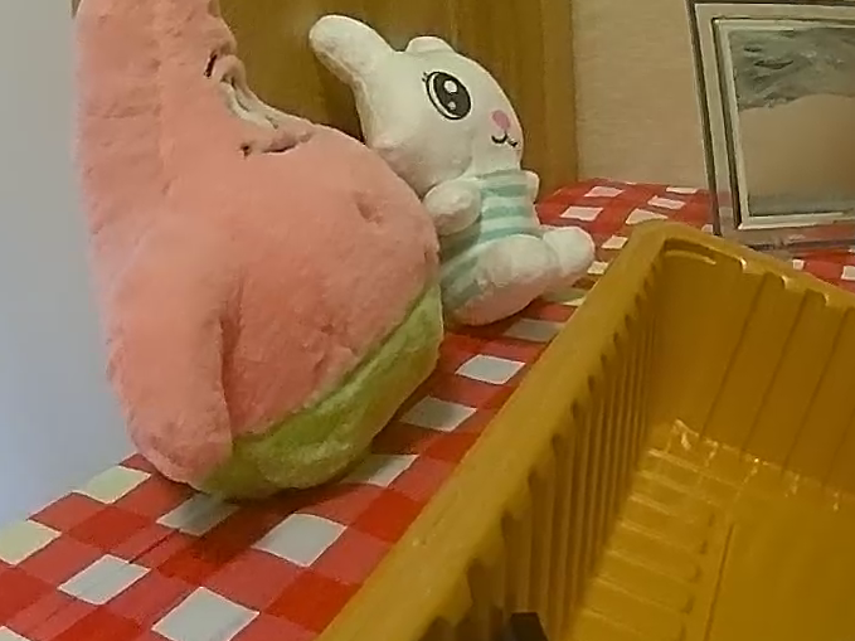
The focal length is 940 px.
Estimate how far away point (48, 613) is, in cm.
31.4
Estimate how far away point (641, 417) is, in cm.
30.2
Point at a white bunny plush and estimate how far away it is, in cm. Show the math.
Pixel: (440, 115)
Edge pixels: (405, 49), (531, 301)
Size in the image = sqrt((531 - 405)^2 + (301 - 49)^2) = 282 px
True size ≈ 15.4 cm
Distance = focal length * true size / size in the image = 940 * 15.4 / 282 = 51.3 cm
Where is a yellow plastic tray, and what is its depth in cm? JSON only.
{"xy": [739, 474], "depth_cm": 32.2}
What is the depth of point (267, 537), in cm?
35.6
